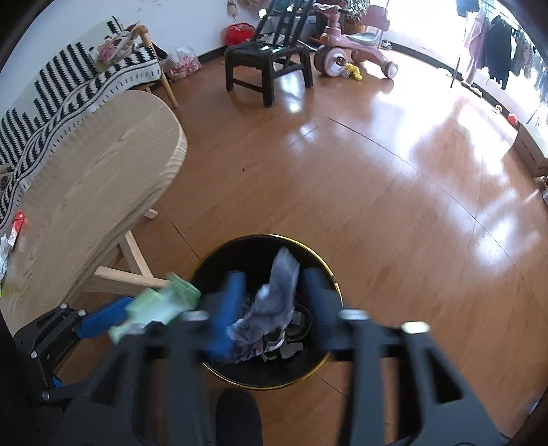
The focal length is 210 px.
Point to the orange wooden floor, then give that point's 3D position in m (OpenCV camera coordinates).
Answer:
(393, 206), at (0.393, -0.062, 0.616)

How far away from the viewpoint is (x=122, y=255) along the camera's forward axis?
1.239 feet

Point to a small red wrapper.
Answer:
(19,220)

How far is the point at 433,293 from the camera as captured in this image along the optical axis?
46.9 cm

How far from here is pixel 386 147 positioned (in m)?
0.75

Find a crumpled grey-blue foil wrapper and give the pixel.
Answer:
(274, 302)

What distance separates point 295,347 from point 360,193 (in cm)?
50.8

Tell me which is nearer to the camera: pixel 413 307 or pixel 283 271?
pixel 283 271

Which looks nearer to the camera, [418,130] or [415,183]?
[415,183]

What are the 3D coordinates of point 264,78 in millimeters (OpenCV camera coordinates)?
(-48, -696, 825)

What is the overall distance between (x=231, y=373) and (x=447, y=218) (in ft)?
2.62

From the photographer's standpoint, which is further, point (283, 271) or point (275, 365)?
point (275, 365)

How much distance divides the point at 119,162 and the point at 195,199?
20.55 inches

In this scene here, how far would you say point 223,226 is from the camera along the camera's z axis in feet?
2.09

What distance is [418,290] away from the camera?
481 mm

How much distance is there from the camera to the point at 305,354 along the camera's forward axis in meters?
0.35

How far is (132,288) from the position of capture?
300 millimetres

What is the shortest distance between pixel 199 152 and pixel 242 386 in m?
0.85

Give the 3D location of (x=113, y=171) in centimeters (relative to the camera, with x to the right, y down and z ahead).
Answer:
(-18.6, -6.2, 18.4)

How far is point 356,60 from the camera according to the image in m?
1.15
